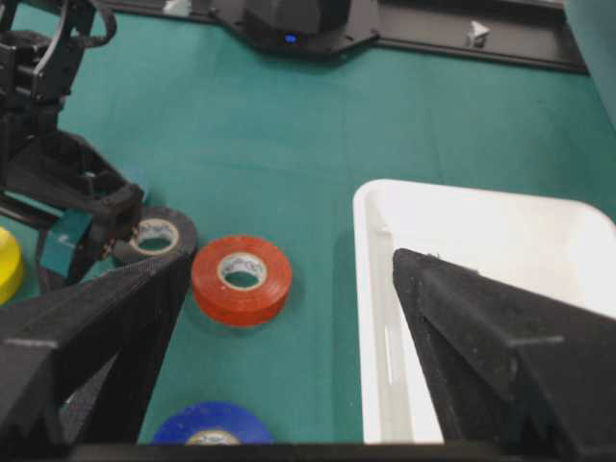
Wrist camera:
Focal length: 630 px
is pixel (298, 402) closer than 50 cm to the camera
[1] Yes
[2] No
[1] Yes

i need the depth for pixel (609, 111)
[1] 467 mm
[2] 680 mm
[2] 680 mm

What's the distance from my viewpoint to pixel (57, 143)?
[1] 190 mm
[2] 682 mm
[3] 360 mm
[3] 360 mm

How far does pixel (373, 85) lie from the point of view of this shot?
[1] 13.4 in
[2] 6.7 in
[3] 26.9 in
[3] 26.9 in

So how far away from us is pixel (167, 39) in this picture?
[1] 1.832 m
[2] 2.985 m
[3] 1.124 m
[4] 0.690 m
[4] 0.690 m

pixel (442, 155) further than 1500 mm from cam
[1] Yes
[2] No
[2] No

